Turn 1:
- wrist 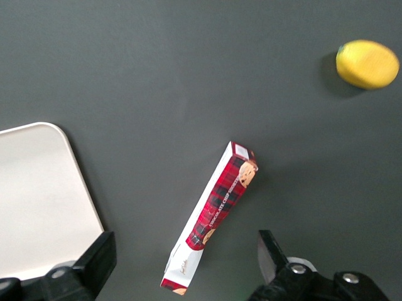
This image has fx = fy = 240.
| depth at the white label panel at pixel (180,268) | 373 millimetres |
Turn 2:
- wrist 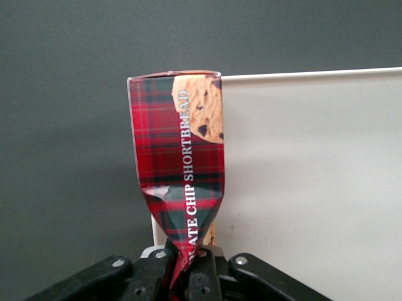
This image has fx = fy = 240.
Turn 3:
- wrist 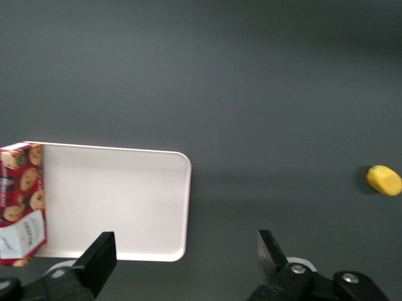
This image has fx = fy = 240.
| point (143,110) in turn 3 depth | 516 millimetres |
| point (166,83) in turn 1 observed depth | 372 millimetres |
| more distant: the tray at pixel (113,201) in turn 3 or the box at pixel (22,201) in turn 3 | the tray |
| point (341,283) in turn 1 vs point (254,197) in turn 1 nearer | point (341,283) in turn 1 |
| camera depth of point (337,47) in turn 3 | 521 millimetres |
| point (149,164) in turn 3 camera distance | 530 millimetres |
